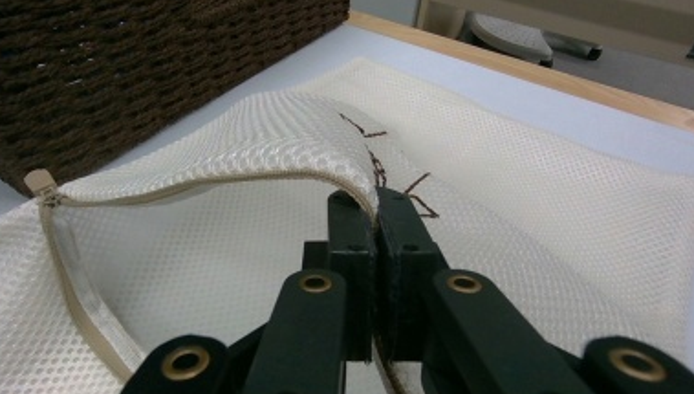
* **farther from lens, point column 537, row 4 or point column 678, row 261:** Point column 537, row 4.
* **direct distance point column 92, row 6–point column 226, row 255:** 16.1 centimetres.
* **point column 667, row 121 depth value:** 37.9 centimetres.
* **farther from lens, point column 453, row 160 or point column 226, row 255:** Point column 453, row 160.
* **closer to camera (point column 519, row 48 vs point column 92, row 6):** Point column 92, row 6.
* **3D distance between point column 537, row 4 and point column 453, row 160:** 121.6 centimetres.
